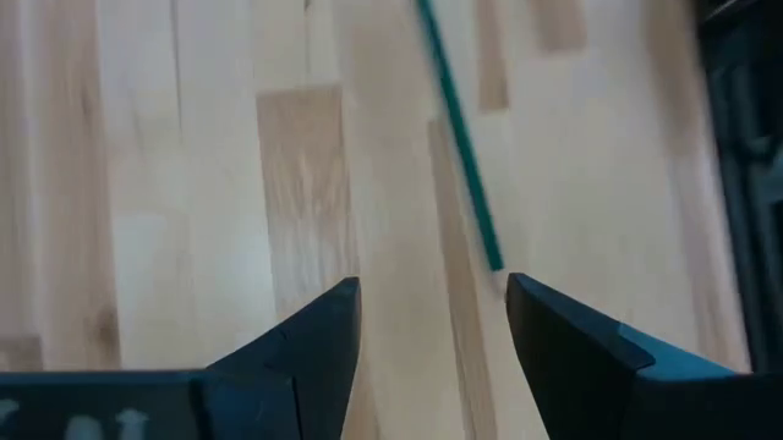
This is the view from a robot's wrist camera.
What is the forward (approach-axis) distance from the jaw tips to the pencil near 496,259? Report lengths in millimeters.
Approx. 88 mm.

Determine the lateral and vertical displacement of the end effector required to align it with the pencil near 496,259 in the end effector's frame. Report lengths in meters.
0.041 m to the right, 0.030 m down.

